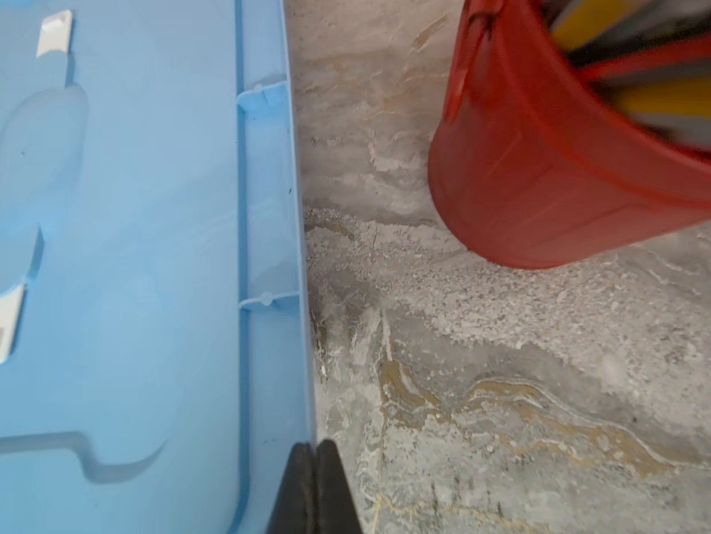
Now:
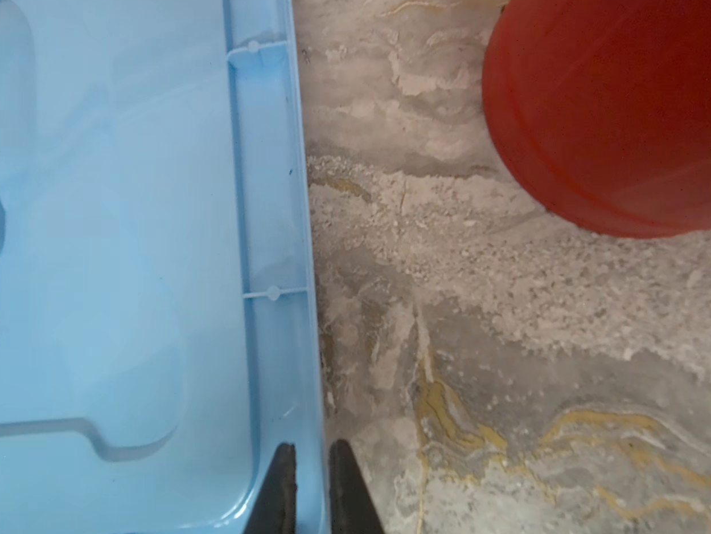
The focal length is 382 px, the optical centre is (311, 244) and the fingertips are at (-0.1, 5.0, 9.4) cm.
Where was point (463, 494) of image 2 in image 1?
[410, 436]
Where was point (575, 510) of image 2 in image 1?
[483, 448]
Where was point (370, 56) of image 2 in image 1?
[355, 145]
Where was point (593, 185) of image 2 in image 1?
[490, 233]
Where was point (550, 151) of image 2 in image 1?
[461, 213]
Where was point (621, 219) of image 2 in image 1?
[512, 256]
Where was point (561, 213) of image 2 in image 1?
[476, 251]
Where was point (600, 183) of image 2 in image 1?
[488, 233]
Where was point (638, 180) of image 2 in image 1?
[502, 233]
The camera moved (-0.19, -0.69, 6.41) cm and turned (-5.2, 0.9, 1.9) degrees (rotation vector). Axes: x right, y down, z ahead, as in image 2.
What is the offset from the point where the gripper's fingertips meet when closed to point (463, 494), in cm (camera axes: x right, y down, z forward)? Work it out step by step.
Match in image 1: (410, 436)
Lens distortion: small
With the camera's turn undone = (410, 436) rotated by (5.2, -0.9, -1.9) degrees = (405, 391)
Shift in y = 391 − 494 = -103 px
Pixels from centre = 391 − 244 = 147 px
Depth = (focal length × move down − pixels from centre × move ahead) / shift = (382 × (-0.69) − 147 × 6.41) / (-103) = (-263.58 − 942.27) / (-103) = -1205.85 / (-103) = 11.7 cm
Right of the camera ≈ 4.7 cm
Down from the camera ≈ 7.2 cm
Offset = (right, down, depth) − fingertips = (4.7, 7.2, 11.7) − (-0.1, 5.0, 9.4) = (4.8, 2.2, 2.3) cm
Would closing now pinch that exact spot? no
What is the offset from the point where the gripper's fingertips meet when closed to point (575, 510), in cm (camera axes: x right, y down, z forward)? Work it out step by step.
Match in image 1: (483, 448)
Lens distortion: small
With the camera's turn undone = (483, 448) rotated by (5.2, -0.9, -1.9) degrees = (475, 399)
Shift in y = 399 − 510 = -111 px
Pixels from centre = 399 − 244 = 155 px
Depth = (focal length × move down − pixels from centre × move ahead) / shift = (382 × (-0.69) − 155 × 6.41) / (-111) = (-263.58 − 993.55) / (-111) = -1257.13 / (-111) = 11.3 cm
Right of the camera ≈ 7.8 cm
Down from the camera ≈ 7.4 cm
Offset = (right, down, depth) − fingertips = (7.8, 7.4, 11.3) − (-0.1, 5.0, 9.4) = (7.9, 2.4, 1.9) cm
Would closing now pinch that exact spot? no
